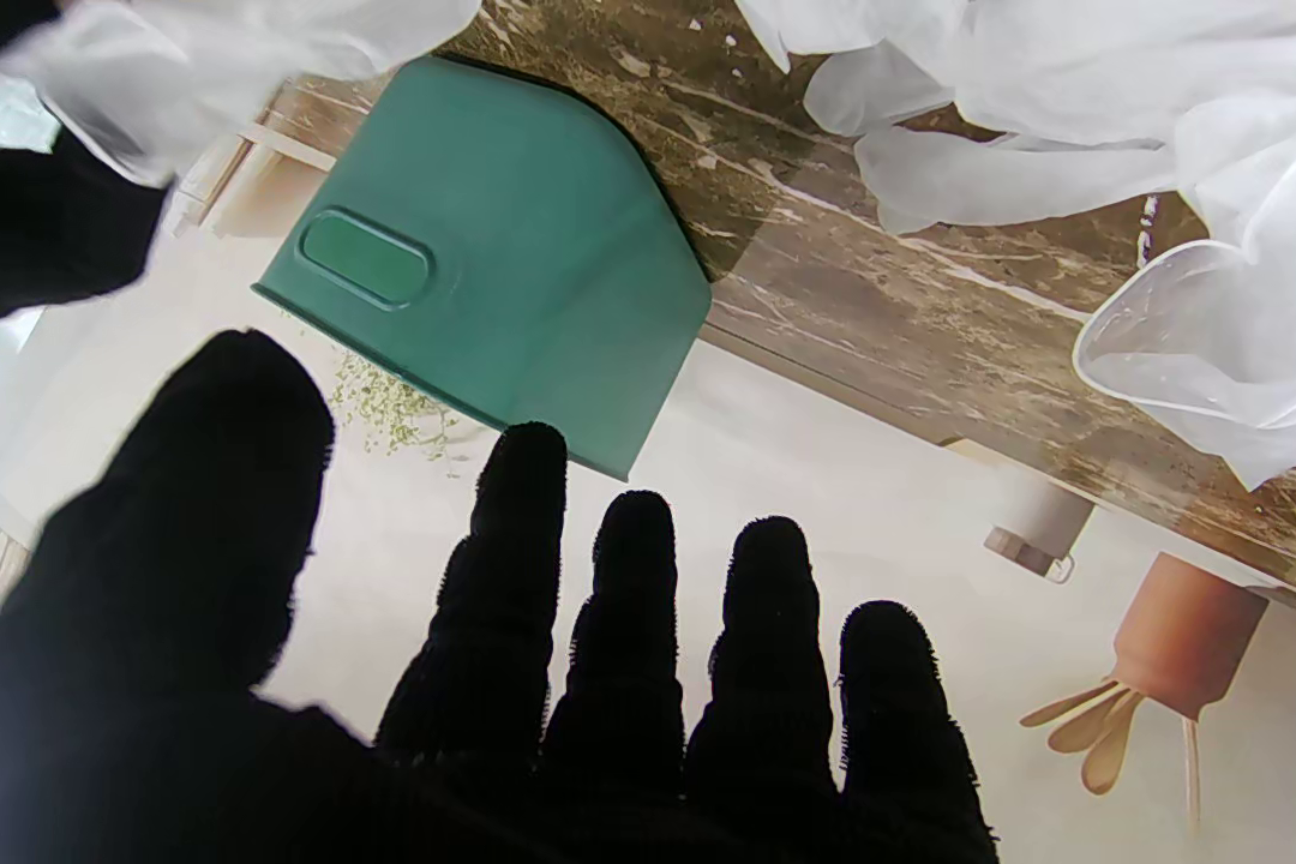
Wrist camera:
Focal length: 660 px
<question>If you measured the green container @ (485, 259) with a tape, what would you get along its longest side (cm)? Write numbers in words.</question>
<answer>Twenty-four centimetres</answer>
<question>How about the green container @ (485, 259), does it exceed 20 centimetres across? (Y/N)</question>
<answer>N</answer>
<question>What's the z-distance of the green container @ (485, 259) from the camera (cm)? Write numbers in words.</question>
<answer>Twenty-eight centimetres</answer>
